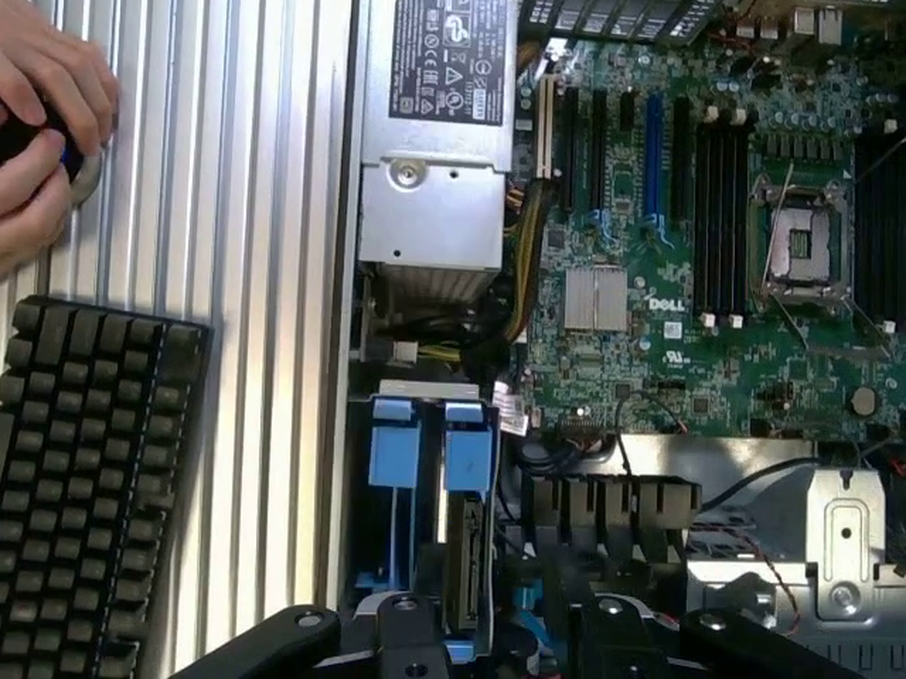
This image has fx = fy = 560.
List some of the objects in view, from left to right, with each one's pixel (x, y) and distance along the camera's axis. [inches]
black keyboard: [99, 406]; 13.9 in
green motherboard: [700, 246]; 15.5 in
silver metal bracket: [845, 508]; 12.3 in
silver metal bracket: [881, 350]; 15.6 in

